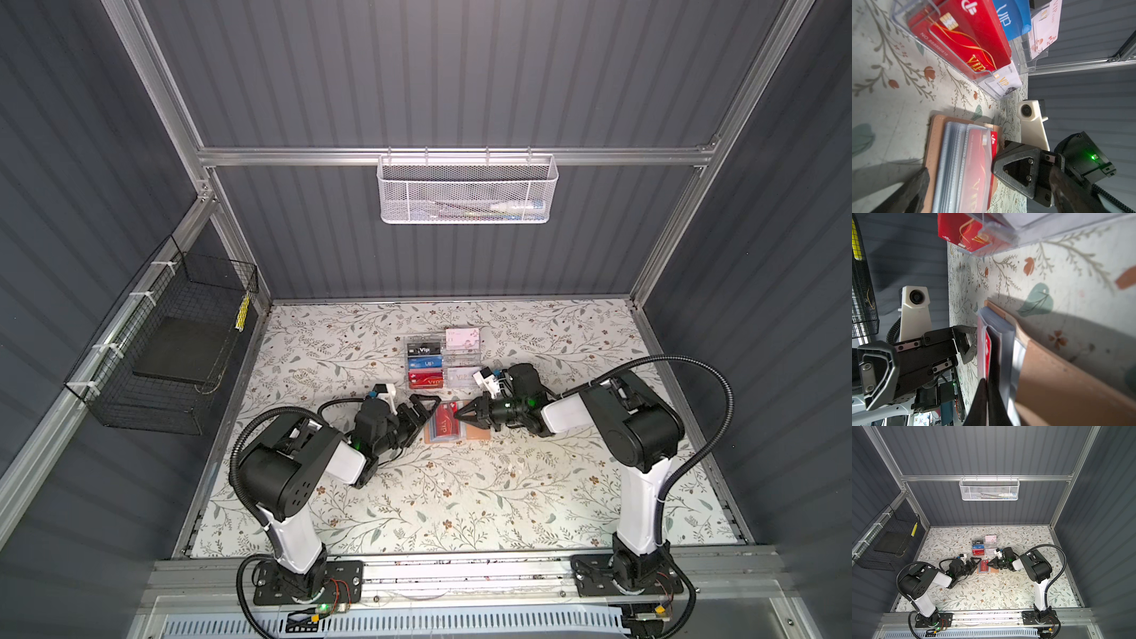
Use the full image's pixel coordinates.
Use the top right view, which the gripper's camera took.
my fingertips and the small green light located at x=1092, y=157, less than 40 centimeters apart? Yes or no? yes
